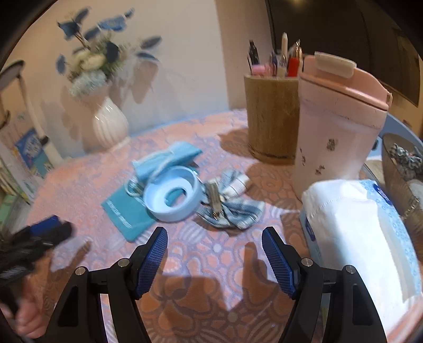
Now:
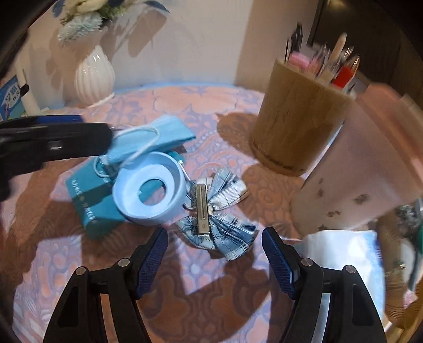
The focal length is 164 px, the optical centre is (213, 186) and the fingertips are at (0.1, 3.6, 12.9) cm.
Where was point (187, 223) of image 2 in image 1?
[205, 211]
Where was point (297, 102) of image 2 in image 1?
[266, 101]
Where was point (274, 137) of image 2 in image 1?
[262, 135]
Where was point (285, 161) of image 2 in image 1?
[278, 153]
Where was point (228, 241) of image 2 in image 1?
[239, 217]
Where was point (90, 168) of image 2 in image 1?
[122, 191]
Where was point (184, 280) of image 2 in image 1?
[209, 259]
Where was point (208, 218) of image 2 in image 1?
[221, 203]
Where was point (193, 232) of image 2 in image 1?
[210, 216]
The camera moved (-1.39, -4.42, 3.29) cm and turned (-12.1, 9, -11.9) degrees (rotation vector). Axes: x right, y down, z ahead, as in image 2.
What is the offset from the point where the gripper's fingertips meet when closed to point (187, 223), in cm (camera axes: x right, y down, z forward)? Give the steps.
Same point in image 1: (205, 211)
Lens distortion: small
Without the rotation = (205, 211) rotated by (12.1, -9, 11.9) degrees = (178, 172)
Disparity in y = 172 − 223 = -51 px
Pixels from centre = 172 − 186 = -14 px
Depth = (focal length × move down − pixels from centre × move ahead) ÷ disparity = (164 × (-4.42) − (-14) × 3.29) ÷ (-51) = (-724.88 − (-46.06)) ÷ (-51) = -678.82 ÷ (-51) = 13.3 cm
Right of the camera = (x − centre x) × depth ÷ focal length = (187 − 213) × 13.3 ÷ 164 = -2.1 cm
Down from the camera = (y − centre y) × depth ÷ focal length = (223 − 186) × 13.3 ÷ 164 = 3.0 cm
From the fingertips = (right, down, depth) − fingertips = (-2.1, 3.0, 13.3) − (0.1, 3.6, 12.9) = (-2.2, -0.6, 0.4) cm
Between the fingers? maybe
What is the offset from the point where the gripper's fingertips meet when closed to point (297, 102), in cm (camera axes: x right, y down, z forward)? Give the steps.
Same point in image 1: (266, 101)
Lens distortion: too large to triangulate
Depth by eye ≈ 11.4 cm
Right of the camera ≈ 7.2 cm
Down from the camera ≈ -7.3 cm
From the fingertips = (right, down, depth) − fingertips = (7.2, -7.3, 11.4) − (0.1, 3.6, 12.9) = (7.1, -10.9, -1.5) cm
Between the fingers? no
